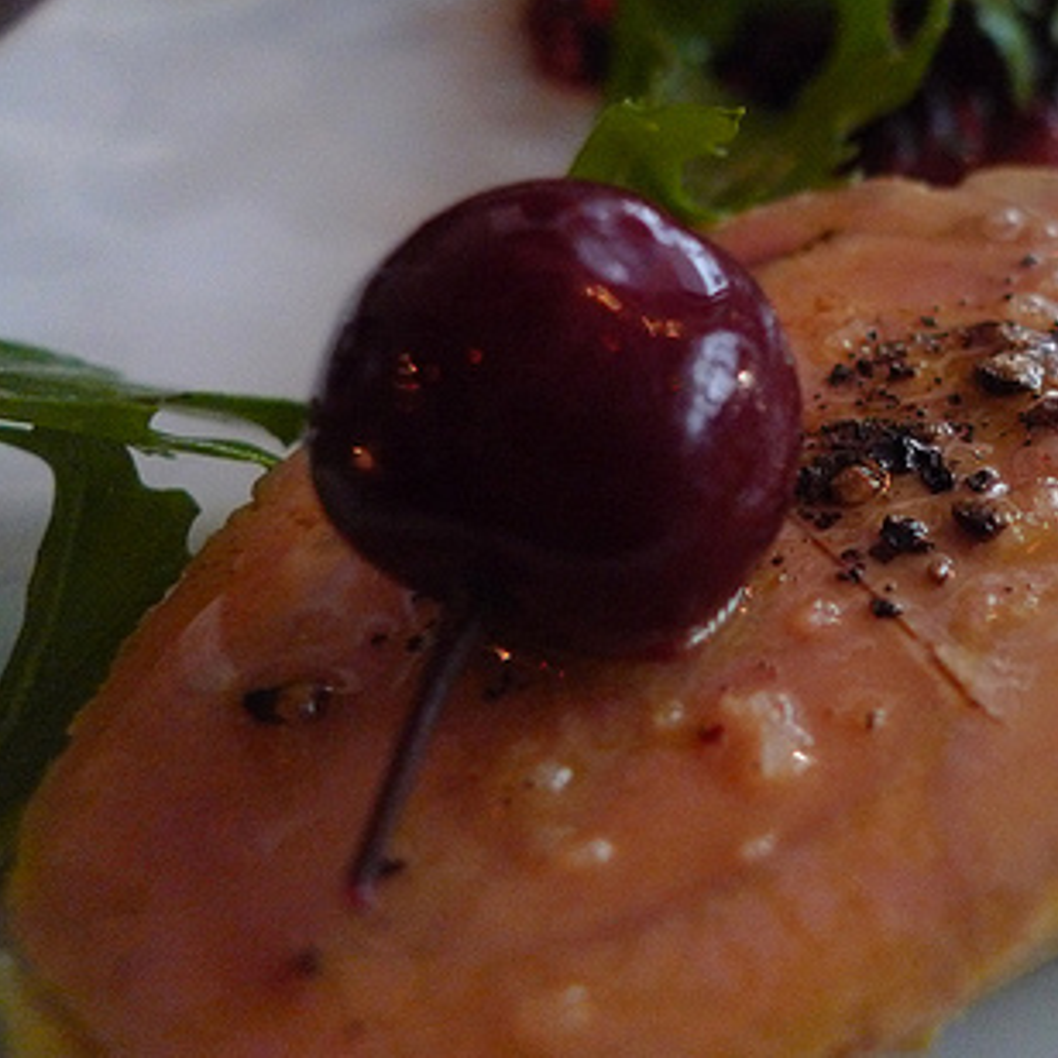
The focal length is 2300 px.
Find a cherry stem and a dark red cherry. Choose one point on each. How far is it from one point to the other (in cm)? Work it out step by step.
Cherry stem: pixel (413, 743), depth ≈ 9.8 cm
Dark red cherry: pixel (551, 434), depth ≈ 10.0 cm
Difference in the image plane ≈ 1.4 cm
Depth difference = 10.0 - 9.8 = 0.2 cm
Distance = sqrt(difference in the image plane^2 + depth difference^2) = sqrt(1.4^2 + 0.2^2) = 1.4 cm
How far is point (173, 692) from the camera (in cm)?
11.6
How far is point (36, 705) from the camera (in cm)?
12.4
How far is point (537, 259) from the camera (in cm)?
10.1
